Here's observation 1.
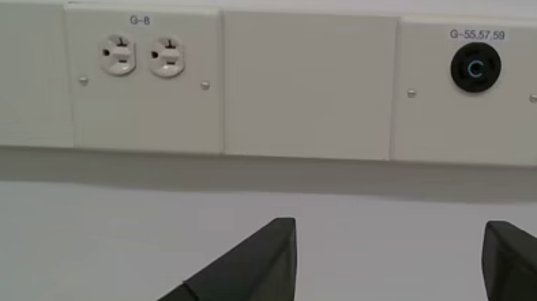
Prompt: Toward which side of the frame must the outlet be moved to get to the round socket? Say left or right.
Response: Right.

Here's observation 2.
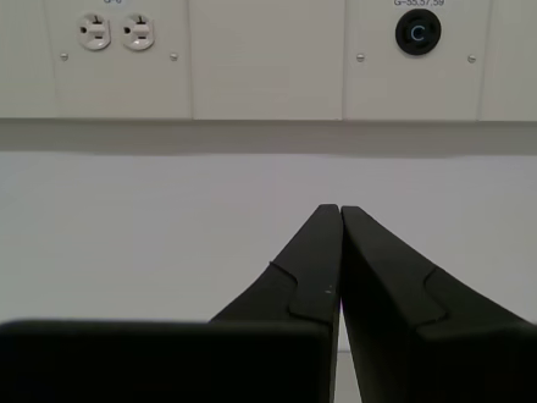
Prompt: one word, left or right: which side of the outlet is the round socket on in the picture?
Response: Right.

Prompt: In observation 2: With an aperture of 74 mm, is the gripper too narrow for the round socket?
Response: No.

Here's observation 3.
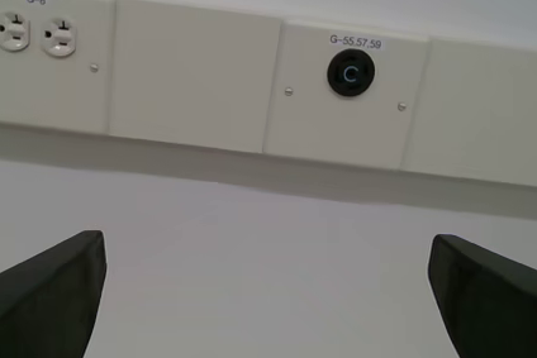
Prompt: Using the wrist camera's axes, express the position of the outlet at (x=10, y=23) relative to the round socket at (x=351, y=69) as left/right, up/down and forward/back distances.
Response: 294 mm to the left, 38 mm up, 15 mm back.

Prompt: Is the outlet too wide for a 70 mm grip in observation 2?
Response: No.

